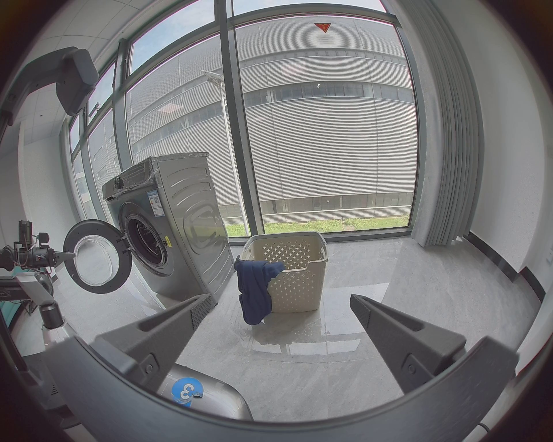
[INFO] depth at the surface at (397, 251): 97.2 cm
[INFO] depth at the surface at (259, 157): 111.5 cm
[INFO] depth at the surface at (197, 272): 66.1 cm
[INFO] depth at the surface at (356, 231): 127.2 cm
[INFO] depth at the surface at (259, 121): 99.0 cm
[INFO] depth at the surface at (382, 133): 88.8 cm
[INFO] measured depth of the surface at (202, 149): 112.3 cm
[INFO] the surface at (197, 272)–the surface at (202, 149) distance: 100.9 cm
